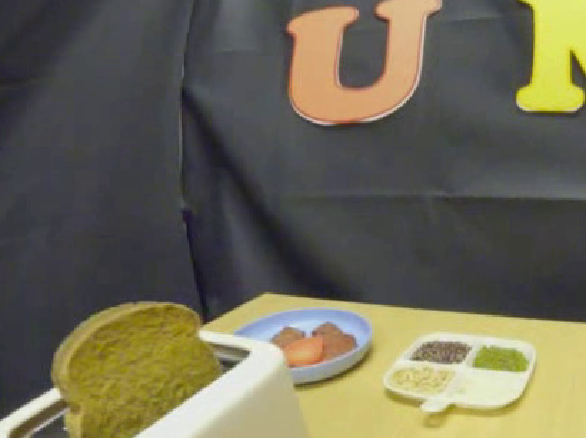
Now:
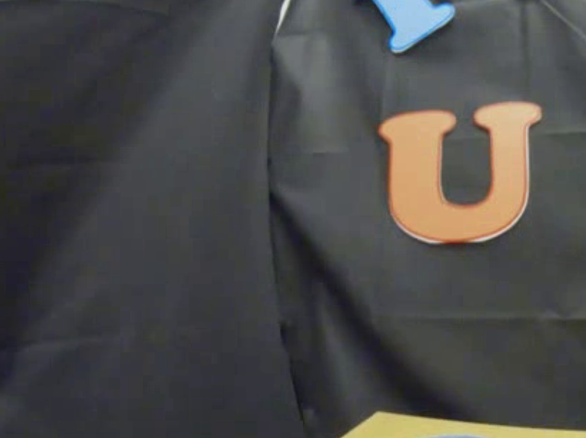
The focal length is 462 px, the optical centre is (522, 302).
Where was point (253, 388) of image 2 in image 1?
[157, 277]
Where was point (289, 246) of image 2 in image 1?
[197, 139]
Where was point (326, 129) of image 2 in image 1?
[240, 31]
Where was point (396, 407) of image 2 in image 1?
[284, 289]
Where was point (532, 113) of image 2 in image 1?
[432, 3]
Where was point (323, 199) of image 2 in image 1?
[229, 93]
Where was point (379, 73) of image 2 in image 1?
out of view
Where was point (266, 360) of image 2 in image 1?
[170, 249]
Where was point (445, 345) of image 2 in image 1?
[331, 228]
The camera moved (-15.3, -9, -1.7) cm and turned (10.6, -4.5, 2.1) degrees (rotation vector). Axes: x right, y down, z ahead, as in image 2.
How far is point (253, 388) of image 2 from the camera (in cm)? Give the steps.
Same point in image 1: (157, 277)
Lens distortion: too large to triangulate
Depth by eye ≈ 77.8 cm
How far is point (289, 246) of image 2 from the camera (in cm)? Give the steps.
Same point in image 1: (197, 139)
Lens distortion: too large to triangulate
Depth by eye ≈ 83.8 cm
